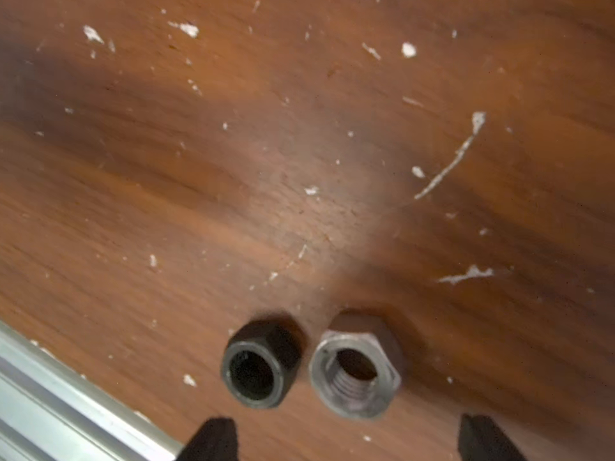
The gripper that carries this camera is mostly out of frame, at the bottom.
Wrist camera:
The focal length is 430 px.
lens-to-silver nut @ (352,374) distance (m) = 0.13
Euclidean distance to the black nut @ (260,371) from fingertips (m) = 0.05
